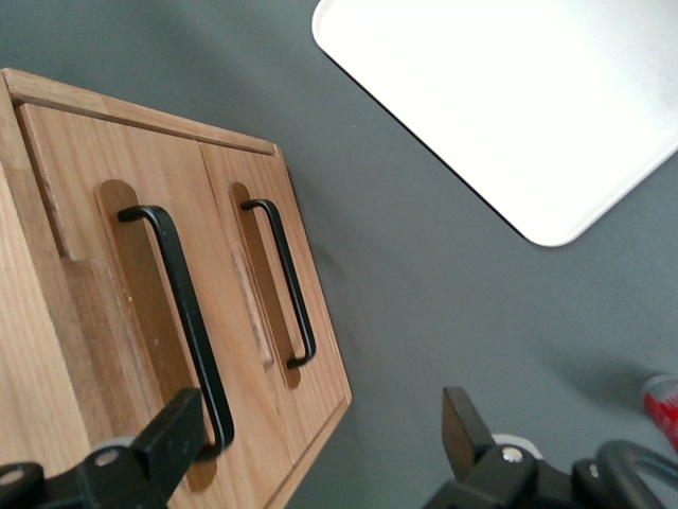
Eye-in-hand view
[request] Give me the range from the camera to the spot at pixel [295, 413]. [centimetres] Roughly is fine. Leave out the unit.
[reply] 40
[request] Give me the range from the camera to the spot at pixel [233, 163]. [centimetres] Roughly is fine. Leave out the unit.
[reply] 40
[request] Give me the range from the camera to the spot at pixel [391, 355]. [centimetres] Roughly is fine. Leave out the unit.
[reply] 51
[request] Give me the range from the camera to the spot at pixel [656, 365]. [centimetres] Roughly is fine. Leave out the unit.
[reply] 42
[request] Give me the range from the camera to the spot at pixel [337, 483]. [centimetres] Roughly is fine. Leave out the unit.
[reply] 56
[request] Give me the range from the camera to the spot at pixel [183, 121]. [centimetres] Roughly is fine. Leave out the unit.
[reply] 35
